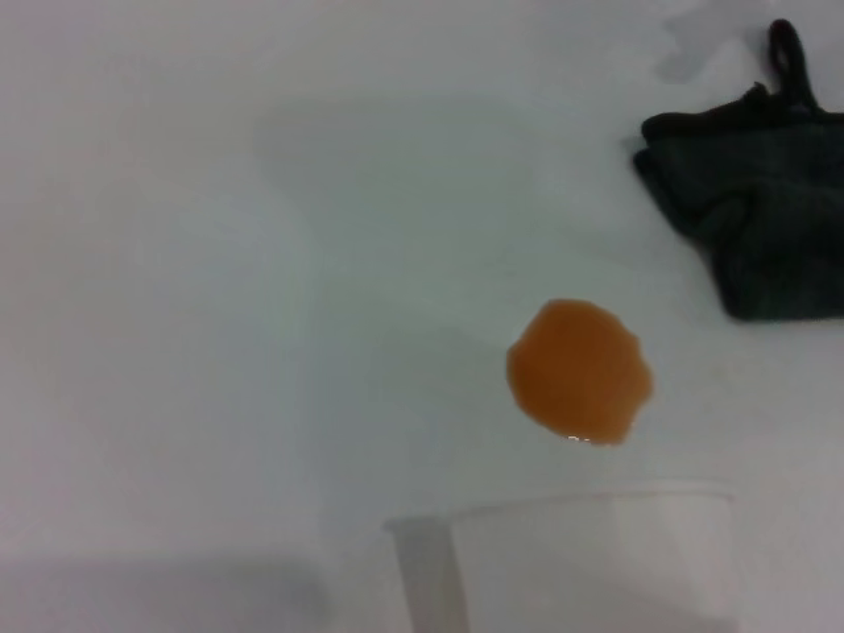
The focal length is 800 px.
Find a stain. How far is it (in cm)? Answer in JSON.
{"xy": [578, 375], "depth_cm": 26.7}
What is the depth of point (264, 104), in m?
0.300
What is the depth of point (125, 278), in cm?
25.9
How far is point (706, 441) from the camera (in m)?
0.263
